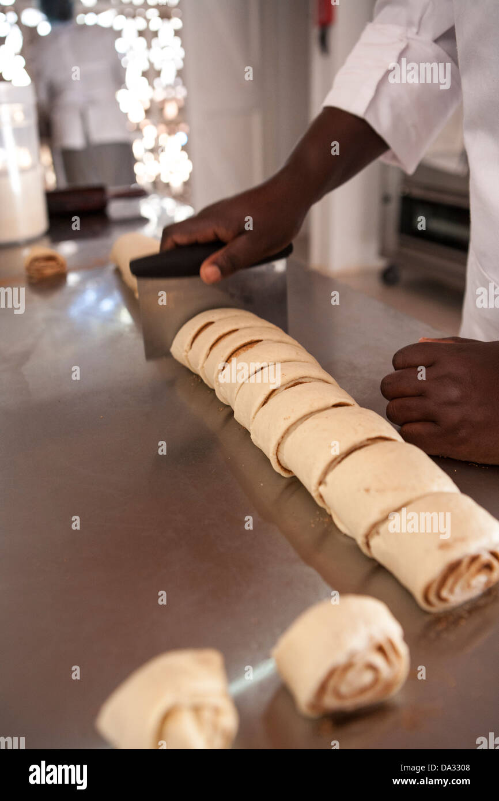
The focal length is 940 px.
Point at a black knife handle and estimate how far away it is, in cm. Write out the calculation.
Position in the image: (186, 261)
Edges: (129, 267), (291, 248)
Size in the image = √((291 − 129)² + (267 − 248)²) = 163 px
Physical size ≈ 14.2 cm
Depth = focal length × physical size ÷ size in the image = 940 × 14.2 ÷ 163 = 81.9 cm
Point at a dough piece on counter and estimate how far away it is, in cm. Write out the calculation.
Position in the image: (172, 705)
Edges: (95, 722), (227, 692)
Size in the image = √((227 − 95)² + (722 − 692)²) = 135 px
Physical size ≈ 7.3 cm
Depth = focal length × physical size ÷ size in the image = 940 × 7.3 ÷ 135 = 50.8 cm
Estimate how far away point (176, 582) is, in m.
0.61
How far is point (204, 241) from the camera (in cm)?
85.2
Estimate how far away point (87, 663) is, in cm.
56.7
